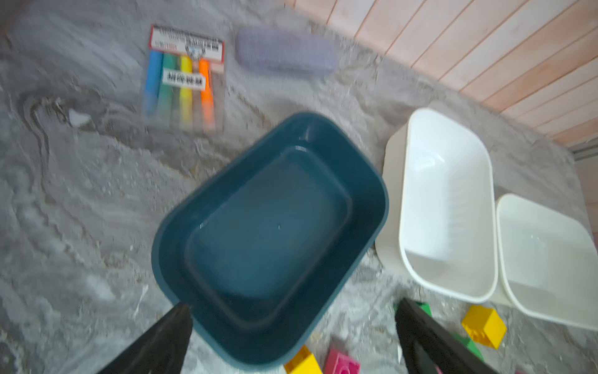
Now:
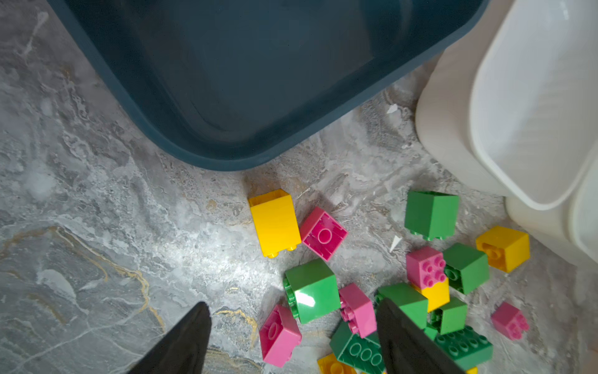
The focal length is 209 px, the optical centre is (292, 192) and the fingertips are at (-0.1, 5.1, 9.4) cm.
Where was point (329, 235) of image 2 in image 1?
[347, 372]
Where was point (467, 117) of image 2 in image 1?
[401, 257]
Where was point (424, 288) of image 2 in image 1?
out of view
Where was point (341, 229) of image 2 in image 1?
[355, 364]
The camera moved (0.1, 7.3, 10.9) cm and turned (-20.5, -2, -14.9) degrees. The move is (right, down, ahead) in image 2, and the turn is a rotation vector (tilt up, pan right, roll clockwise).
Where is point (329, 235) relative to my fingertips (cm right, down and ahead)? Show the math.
Match in image 1: (347, 372)
Lens distortion: small, but non-square pixels can throw off triangulation
Depth by eye ≈ 18.5 cm
Right of the camera ≈ 3.3 cm
Down from the camera ≈ 3.5 cm
From the fingertips = (right, down, depth) − fingertips = (3.3, 3.5, 18.5) − (-0.1, 5.1, 9.4) = (3.4, -1.6, 9.1) cm
If I closed now, would that point be between the fingertips? no
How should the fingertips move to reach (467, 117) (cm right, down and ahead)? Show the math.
Match in image 1: (401, 257)
Lens distortion: small, but non-square pixels can throw off triangulation
Depth by eye ≈ 15.0 cm
Right of the camera ≈ 12.6 cm
Down from the camera ≈ -5.1 cm
From the fingertips = (right, down, depth) − fingertips = (12.6, -5.1, 15.0) − (-0.1, 5.1, 9.4) = (12.7, -10.2, 5.6) cm
If I closed now, would that point be between the fingertips? no
